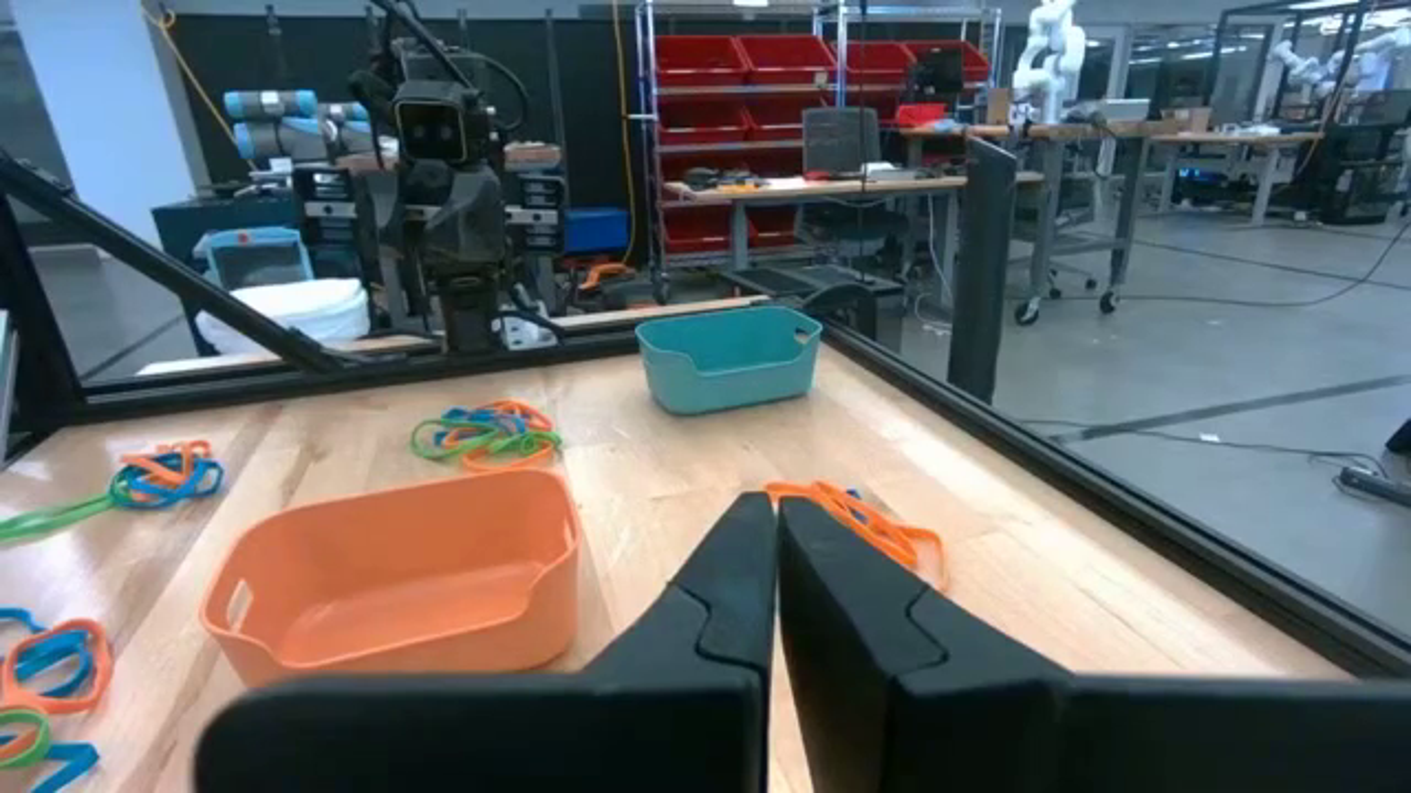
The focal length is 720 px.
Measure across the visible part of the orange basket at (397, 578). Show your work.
Physical size ≈ 15.6 cm
Edge pixels: (208, 589), (576, 565)
Size in pixels = √((576 − 208)² + (589 − 565)²) = 369 px
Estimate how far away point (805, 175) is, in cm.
355.0
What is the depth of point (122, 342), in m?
3.191
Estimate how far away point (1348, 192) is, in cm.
464.1
